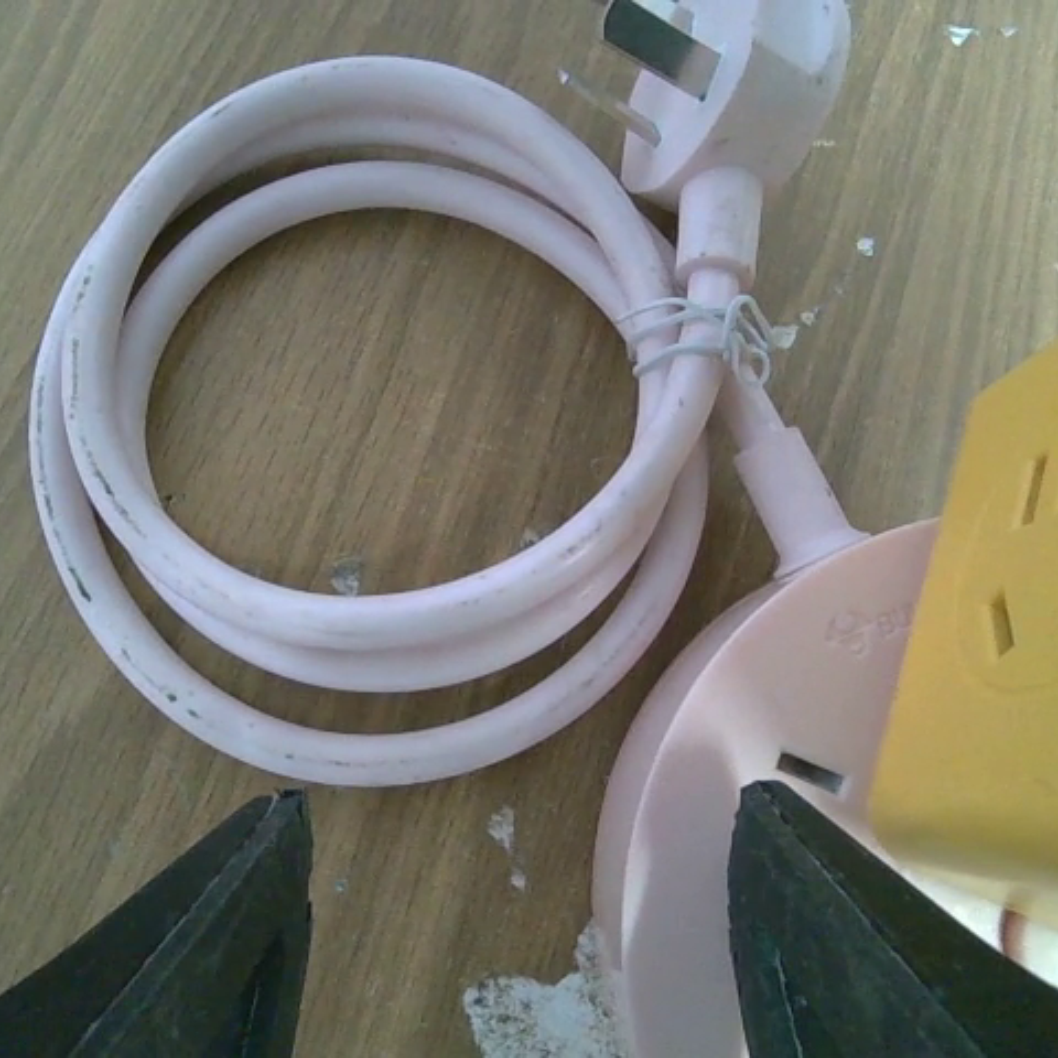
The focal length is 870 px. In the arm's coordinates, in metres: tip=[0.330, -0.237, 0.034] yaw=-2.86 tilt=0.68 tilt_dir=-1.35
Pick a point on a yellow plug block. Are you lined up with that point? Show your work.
Yellow plug block: at (1023, 783)
Spot straight below the gripper: (505, 823)
Gap right in the image: about 0.039 m
Gap up in the image: about 0.008 m
Image right, in the arm's axes = (cos(yaw), sin(yaw)) = (cos(-2.86), sin(-2.86)) = (-0.961, -0.278)
Image up, in the arm's axes = (-sin(yaw), cos(yaw)) = (0.278, -0.961)
Move = gap right * image right + gap up * image up = 0.039 * (-0.961, -0.278) + 0.008 * (0.278, -0.961) = (-0.035, -0.019) m
Target = tip + move = (0.330, -0.237) + (-0.035, -0.019) = (0.295, -0.256) m
Distance to move = sqrt((-0.035)^2 + (-0.019)^2) = 0.040 m
Lined up (within 0.02 m)? 0.040 >= 0.02, so no
